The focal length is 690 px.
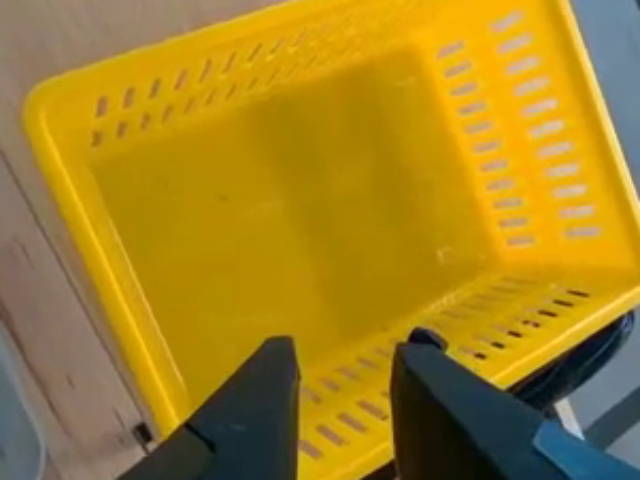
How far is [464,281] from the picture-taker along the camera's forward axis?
249mm

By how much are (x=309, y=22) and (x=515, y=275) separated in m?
0.121

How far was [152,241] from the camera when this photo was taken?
0.207 metres

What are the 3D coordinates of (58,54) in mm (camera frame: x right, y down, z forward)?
(-79, -56, 203)

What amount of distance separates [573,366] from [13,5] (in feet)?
1.160

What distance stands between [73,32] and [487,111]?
137 millimetres

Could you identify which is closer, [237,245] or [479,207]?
[237,245]

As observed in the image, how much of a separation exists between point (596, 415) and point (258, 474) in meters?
1.650

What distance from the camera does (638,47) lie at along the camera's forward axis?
1657 mm

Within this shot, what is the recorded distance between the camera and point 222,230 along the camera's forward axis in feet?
0.709

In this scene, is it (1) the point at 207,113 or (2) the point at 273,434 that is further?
(1) the point at 207,113

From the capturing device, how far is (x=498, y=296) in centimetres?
23.8

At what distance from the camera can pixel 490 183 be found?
0.247 m

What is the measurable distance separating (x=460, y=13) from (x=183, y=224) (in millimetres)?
113

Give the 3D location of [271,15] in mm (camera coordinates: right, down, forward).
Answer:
(-12, -55, 169)

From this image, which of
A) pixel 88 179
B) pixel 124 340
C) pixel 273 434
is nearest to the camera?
pixel 273 434

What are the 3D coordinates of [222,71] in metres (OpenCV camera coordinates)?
(-0.026, -0.045, 0.184)

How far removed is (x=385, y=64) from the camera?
0.790ft

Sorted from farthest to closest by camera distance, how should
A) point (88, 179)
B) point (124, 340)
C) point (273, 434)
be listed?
point (88, 179)
point (124, 340)
point (273, 434)

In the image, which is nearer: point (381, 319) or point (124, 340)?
point (124, 340)

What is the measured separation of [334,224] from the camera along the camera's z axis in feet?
0.760

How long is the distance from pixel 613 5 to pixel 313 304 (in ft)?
5.431

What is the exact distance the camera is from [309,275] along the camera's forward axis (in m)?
0.227
